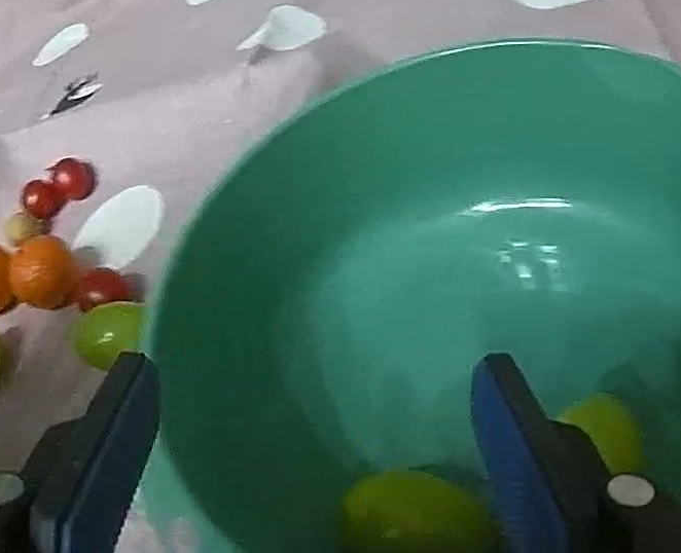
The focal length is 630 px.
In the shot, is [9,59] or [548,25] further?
[9,59]

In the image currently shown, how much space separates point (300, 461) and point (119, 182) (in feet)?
0.844

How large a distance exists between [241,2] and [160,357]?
0.406 metres

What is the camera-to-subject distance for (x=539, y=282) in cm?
24.1

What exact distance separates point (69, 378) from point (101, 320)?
0.167 feet

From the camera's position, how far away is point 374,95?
242mm

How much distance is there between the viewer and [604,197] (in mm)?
236

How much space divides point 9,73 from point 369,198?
54.1 cm

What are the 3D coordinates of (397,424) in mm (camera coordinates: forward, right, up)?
(226, 21, -54)

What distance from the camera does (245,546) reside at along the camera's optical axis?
15.0 cm

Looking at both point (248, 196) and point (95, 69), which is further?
point (95, 69)

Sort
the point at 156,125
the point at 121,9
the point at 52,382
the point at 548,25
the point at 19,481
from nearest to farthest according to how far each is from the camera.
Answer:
the point at 19,481, the point at 52,382, the point at 548,25, the point at 156,125, the point at 121,9

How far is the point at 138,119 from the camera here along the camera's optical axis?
39.8cm

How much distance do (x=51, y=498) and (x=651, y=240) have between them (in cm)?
22.1

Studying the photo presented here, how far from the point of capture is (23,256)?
32.4 centimetres

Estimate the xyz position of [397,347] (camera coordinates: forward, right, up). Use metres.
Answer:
(0.245, 0.022, -0.028)

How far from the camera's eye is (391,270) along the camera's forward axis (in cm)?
26.4

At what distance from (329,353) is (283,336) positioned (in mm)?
19

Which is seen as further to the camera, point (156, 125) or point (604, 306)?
point (156, 125)

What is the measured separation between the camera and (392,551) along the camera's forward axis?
172 millimetres

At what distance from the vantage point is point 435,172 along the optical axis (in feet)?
0.857

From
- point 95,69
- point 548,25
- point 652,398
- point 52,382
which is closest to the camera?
point 652,398

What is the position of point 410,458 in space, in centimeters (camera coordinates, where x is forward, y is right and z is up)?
(21.5, 2.5, -6.5)
